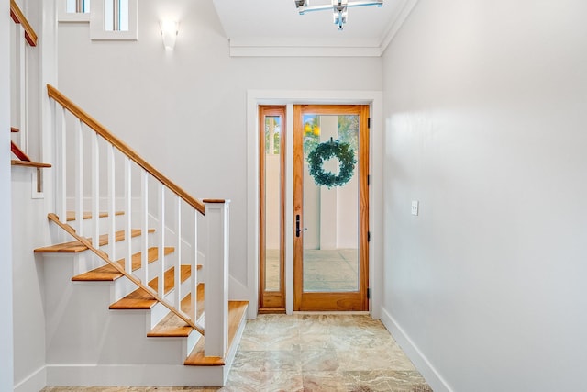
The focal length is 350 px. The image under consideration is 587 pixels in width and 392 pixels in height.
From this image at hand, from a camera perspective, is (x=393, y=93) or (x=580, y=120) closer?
(x=580, y=120)

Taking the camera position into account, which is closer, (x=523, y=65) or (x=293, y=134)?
(x=523, y=65)

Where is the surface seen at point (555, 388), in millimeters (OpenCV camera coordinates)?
(919, 676, 1244)

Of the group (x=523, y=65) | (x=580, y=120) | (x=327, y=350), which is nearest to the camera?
(x=580, y=120)

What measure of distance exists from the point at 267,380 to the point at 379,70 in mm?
2919

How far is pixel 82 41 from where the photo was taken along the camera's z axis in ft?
11.5

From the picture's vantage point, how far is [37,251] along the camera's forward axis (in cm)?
221

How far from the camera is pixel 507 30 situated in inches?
60.0

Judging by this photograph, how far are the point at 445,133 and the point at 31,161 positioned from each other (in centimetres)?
263

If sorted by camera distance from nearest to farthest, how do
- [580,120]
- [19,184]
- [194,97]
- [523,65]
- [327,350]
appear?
[580,120], [523,65], [19,184], [327,350], [194,97]

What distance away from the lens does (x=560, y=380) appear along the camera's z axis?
1220mm

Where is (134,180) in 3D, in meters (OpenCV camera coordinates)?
(-1.58, -0.16, 3.53)

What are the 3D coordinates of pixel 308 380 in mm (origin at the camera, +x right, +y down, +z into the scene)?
(101, 1231, 2367)

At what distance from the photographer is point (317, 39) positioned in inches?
135

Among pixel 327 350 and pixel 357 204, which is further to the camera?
pixel 357 204

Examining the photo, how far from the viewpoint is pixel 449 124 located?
2055 mm

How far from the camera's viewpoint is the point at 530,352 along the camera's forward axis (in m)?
1.37

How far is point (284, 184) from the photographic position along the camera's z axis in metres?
3.66

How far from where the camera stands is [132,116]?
351 centimetres

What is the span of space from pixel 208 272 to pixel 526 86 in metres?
1.92

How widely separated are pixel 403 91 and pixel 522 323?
201 centimetres

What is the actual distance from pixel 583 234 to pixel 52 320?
2.83 m

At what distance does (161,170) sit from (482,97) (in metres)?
2.84
